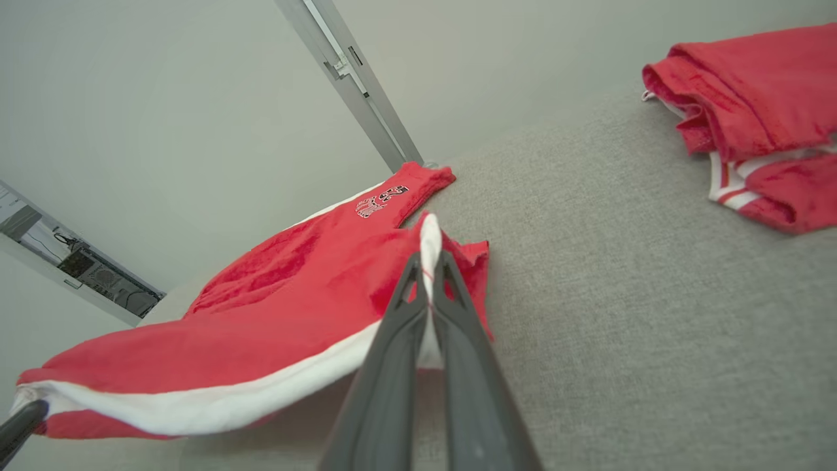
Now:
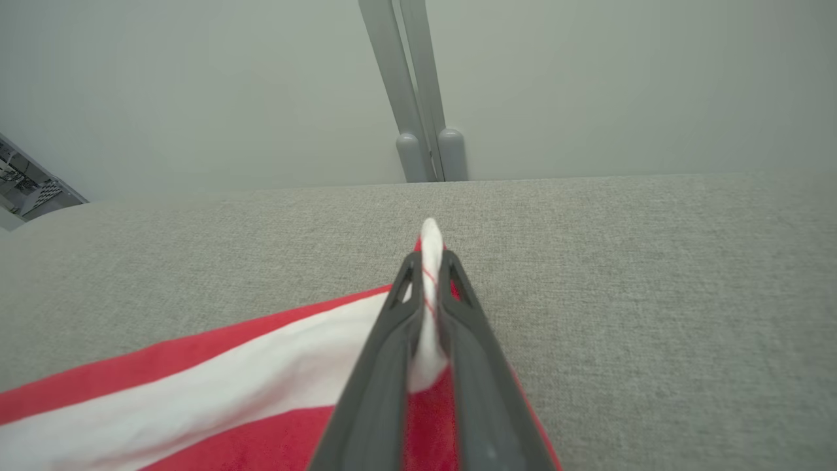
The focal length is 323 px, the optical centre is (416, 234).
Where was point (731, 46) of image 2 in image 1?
[577, 45]
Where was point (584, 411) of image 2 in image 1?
[456, 208]
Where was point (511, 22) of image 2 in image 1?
[437, 83]
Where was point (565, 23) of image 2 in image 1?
[469, 72]
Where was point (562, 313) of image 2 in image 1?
[451, 186]
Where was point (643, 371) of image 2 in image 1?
[480, 188]
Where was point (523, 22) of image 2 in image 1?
[444, 80]
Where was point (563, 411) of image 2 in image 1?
[448, 211]
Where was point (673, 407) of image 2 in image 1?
[489, 192]
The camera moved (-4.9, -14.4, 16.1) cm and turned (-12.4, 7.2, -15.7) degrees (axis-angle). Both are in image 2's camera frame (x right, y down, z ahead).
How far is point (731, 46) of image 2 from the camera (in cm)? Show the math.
In image 1: (577, 45)
Lens distortion: too large to triangulate
Estimated depth ≈ 33.4 cm
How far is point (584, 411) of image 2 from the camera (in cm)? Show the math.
In image 1: (456, 208)
Lens distortion: small
Without the rotation = (456, 208) rotated by (12.4, -7.2, 15.7) degrees = (432, 143)
Disparity in y = 143 - 411 = -268 px
Pixels from centre = 143 - 234 = -91 px
Depth = (focal length · move down - pixels from centre · move ahead) / disparity = (323 · (-14.4) - (-91) · 16.1) / (-268) = (-4651.2 - (-1465.1)) / (-268) = -3186.1 / (-268) = 11.9 cm
